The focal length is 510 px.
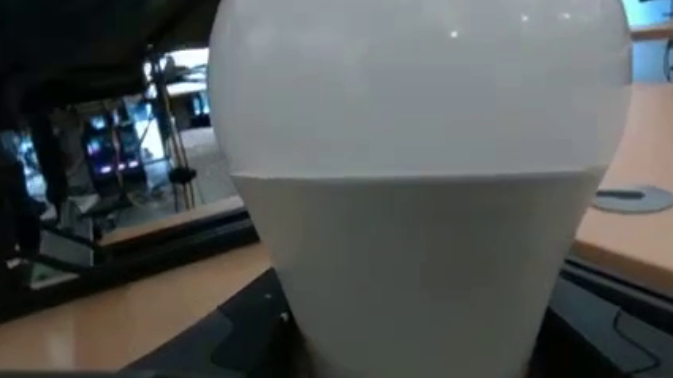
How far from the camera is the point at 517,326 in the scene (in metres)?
0.069

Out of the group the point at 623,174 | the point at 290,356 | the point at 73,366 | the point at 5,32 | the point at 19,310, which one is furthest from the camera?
the point at 623,174

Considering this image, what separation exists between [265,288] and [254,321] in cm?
1.2

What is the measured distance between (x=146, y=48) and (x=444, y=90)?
118mm

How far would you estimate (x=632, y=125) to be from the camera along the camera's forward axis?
70.5 cm

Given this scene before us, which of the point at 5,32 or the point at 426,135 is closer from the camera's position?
the point at 426,135

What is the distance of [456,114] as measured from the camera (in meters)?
0.055

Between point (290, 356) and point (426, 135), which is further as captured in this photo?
point (290, 356)

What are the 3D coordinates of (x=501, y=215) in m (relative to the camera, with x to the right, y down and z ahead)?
(0.019, 0.003, 0.059)

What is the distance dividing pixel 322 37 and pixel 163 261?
0.463 m

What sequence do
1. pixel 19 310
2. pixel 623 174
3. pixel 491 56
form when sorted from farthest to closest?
pixel 623 174
pixel 19 310
pixel 491 56

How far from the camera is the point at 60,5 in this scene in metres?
0.141

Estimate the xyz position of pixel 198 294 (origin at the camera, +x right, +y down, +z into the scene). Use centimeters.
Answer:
(-11.2, 8.7, 42.6)

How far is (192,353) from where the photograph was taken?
0.206ft

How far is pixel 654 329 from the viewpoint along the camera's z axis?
2.69 inches

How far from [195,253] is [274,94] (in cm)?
45.6

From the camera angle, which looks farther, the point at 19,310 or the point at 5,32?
the point at 19,310

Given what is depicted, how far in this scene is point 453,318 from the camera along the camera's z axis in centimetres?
6.6

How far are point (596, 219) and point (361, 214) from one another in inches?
16.94

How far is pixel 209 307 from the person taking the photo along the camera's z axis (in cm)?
40.1

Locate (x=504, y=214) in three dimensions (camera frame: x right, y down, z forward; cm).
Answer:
(1.9, 0.3, 5.9)

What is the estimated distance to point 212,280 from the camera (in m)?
0.445
